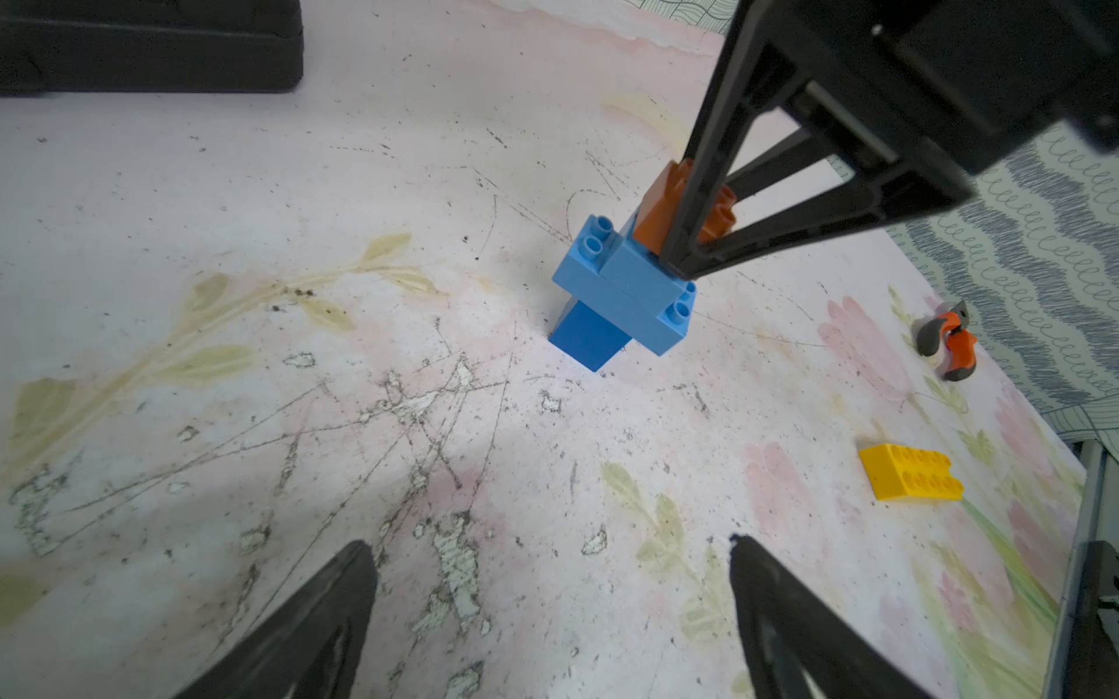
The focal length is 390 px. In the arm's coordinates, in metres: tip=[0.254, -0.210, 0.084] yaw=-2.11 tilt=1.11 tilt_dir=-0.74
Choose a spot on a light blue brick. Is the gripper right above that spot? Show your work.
Light blue brick: at (658, 331)
Where the gripper would land: (481, 585)
Error right in the image ≈ 0.058 m
Error up in the image ≈ 0.090 m
Image right, in the arm's axes = (cos(yaw), sin(yaw)) = (cos(-2.11), sin(-2.11)) = (-0.513, -0.858)
Image up, in the arm's axes = (-sin(yaw), cos(yaw)) = (0.858, -0.513)
Move = error right × image right + error up × image up = 0.058 × (-0.513, -0.858) + 0.090 × (0.858, -0.513) = (0.047, -0.096) m
Target = tip + move = (0.254, -0.210) + (0.047, -0.096) = (0.301, -0.306) m
Length of the move = √(0.047² + (-0.096)²) = 0.107 m
Lined up (within 0.02 m)? 0.107 ≥ 0.02, so no
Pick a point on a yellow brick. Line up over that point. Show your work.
Yellow brick: at (907, 472)
Where the gripper would land: (481, 585)
Error right in the image ≈ 0.275 m
Error up in the image ≈ 0.067 m
Image right, in the arm's axes = (cos(yaw), sin(yaw)) = (cos(-2.11), sin(-2.11)) = (-0.513, -0.858)
Image up, in the arm's axes = (-sin(yaw), cos(yaw)) = (0.858, -0.513)
Move = error right × image right + error up × image up = 0.275 × (-0.513, -0.858) + 0.067 × (0.858, -0.513) = (-0.084, -0.270) m
Target = tip + move = (0.254, -0.210) + (-0.084, -0.270) = (0.170, -0.480) m
Length of the move = √((-0.084)² + (-0.270)²) = 0.283 m
Lined up before the move (within 0.02 m)? 0.283 ≥ 0.02, so no
